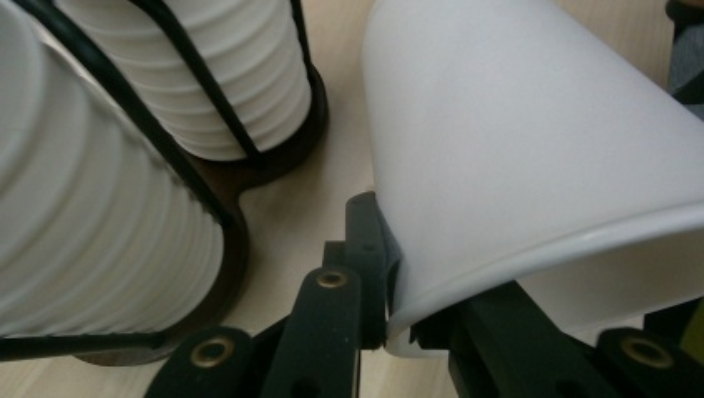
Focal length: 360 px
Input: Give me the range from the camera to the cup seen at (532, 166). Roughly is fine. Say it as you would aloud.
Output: seven centimetres
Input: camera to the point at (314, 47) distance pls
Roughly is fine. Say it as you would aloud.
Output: twenty-five centimetres
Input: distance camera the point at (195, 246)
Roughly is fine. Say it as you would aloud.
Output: sixteen centimetres
